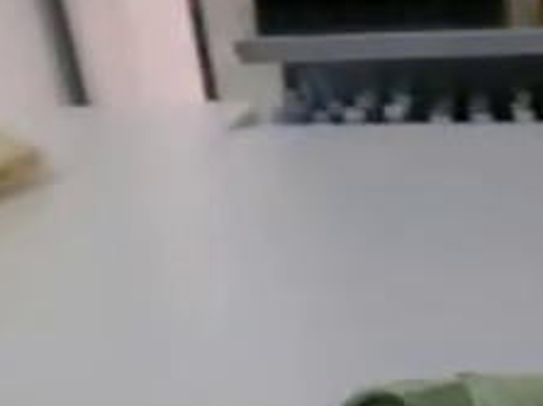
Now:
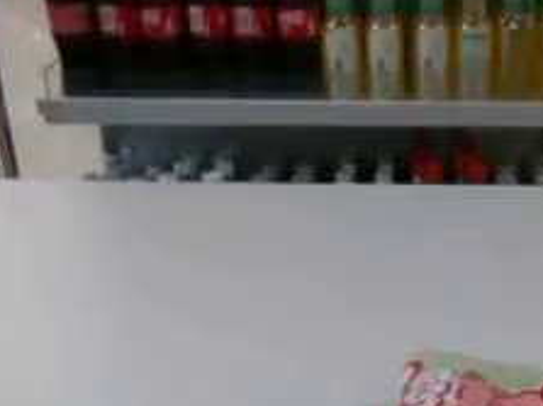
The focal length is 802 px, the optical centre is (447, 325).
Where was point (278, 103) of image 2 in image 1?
[461, 35]
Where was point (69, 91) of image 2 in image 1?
[263, 31]
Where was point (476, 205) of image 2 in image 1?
out of view
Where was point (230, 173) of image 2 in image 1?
[409, 107]
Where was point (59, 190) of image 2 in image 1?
[326, 134]
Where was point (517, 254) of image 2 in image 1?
out of view
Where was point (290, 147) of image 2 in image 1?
[464, 74]
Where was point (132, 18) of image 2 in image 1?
out of view
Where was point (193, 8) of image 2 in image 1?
out of view
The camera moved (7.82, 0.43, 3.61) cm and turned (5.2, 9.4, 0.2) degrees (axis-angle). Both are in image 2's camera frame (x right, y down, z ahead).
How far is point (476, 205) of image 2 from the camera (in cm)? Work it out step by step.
Match in image 1: out of view, so can't triangulate
Depth ≈ 53.2 cm
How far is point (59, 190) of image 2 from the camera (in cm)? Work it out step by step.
Match in image 1: (326, 134)
Lens distortion: small
With the camera's turn undone = (326, 134) rotated by (-5.2, -9.4, -0.2) degrees = (190, 204)
Parallax in x = 190 − 59 = 131 px
Pixels from centre = 190 − 447 = -257 px
Depth = (focal length × move right − pixels from centre × move ahead) ÷ parallax = (802 × 7.82 − (-257) × 3.61) ÷ 131 = (6271.64 − (-927.77)) ÷ 131 = 7199.41 ÷ 131 = 55.0 cm
